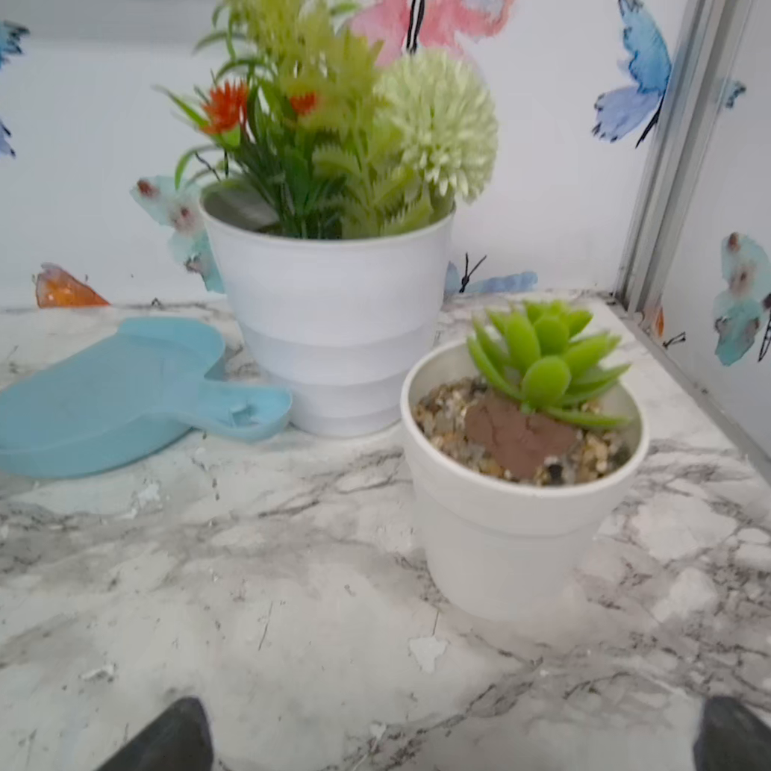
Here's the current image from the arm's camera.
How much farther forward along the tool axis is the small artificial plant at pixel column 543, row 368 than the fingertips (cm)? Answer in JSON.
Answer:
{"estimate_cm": 9.3}
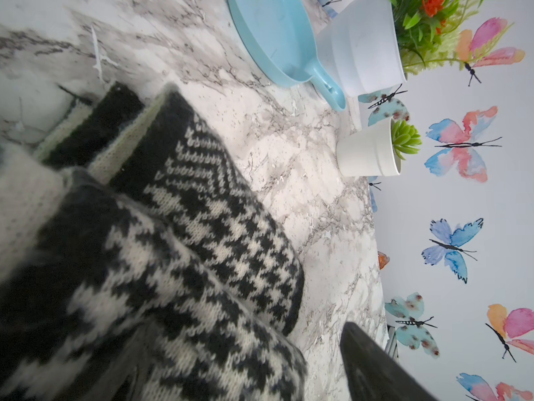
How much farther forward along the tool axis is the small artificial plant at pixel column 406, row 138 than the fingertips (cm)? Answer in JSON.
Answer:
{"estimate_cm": 29.8}
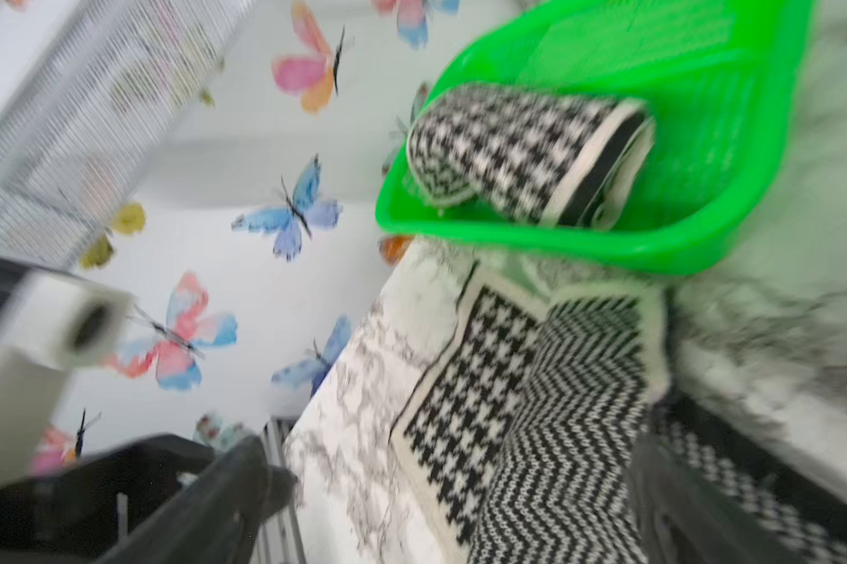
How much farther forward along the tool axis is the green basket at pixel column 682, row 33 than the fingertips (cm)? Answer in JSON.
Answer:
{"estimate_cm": 31.7}
